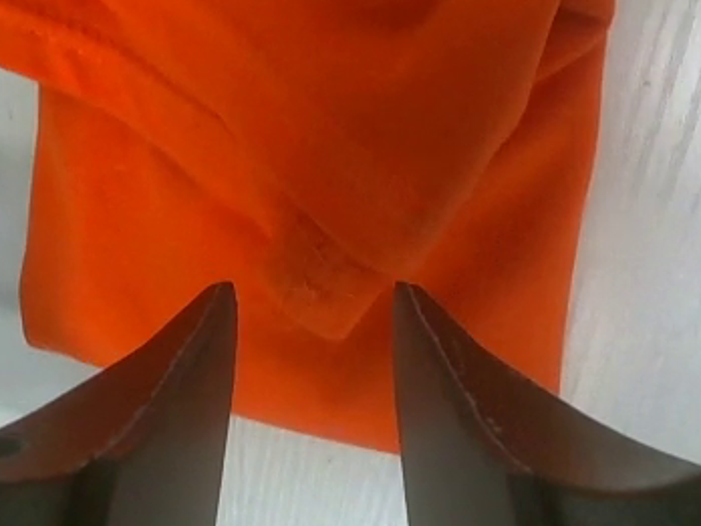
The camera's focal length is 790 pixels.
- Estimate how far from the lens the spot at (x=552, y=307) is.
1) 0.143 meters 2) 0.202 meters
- 2
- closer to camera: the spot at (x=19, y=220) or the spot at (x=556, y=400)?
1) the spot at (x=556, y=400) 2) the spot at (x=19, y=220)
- 1
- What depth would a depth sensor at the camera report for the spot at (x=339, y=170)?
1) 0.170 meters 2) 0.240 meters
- 1
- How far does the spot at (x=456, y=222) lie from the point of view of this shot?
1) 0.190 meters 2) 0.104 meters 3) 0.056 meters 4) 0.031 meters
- 1
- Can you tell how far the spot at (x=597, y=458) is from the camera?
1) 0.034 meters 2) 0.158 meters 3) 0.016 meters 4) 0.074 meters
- 4
